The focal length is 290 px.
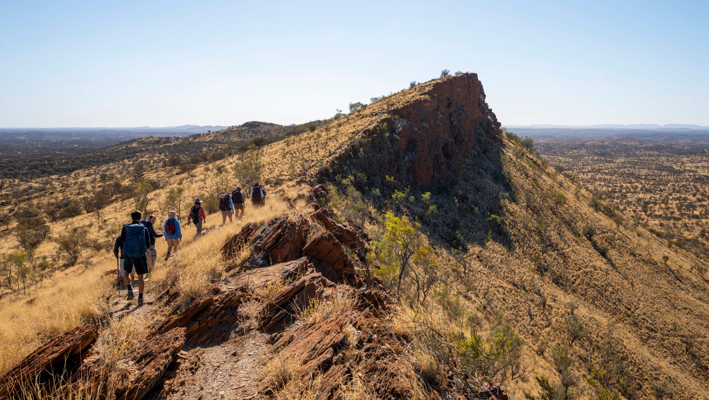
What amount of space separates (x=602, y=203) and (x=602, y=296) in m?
26.4

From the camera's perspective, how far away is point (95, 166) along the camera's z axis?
6188 cm

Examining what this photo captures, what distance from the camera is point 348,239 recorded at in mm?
10332

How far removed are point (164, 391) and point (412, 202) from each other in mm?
28959

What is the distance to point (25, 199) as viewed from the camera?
34.8 meters

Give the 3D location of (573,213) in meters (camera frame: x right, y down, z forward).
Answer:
(31.07, 1.88, 41.00)

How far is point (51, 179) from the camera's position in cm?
5290

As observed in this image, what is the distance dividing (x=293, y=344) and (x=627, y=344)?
31375 mm

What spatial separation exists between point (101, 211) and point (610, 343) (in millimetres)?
45908

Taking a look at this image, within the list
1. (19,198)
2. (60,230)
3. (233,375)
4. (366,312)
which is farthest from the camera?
(19,198)

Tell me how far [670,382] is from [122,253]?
112ft

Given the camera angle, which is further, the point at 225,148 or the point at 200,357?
the point at 225,148

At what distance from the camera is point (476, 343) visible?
790 cm

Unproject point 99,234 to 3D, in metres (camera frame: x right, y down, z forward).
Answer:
(-18.30, 2.48, 21.25)

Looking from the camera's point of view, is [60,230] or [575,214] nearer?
[60,230]

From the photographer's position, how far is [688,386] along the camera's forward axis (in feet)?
69.2

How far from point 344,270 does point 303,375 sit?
4480 millimetres

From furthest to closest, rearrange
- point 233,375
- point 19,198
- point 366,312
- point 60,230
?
point 19,198
point 60,230
point 366,312
point 233,375

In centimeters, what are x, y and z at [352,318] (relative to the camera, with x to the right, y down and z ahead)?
(-2, 203, 498)

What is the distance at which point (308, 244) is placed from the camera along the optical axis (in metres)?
8.47

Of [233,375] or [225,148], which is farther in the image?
[225,148]

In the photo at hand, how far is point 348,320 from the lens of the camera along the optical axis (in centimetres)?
490

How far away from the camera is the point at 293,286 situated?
601cm
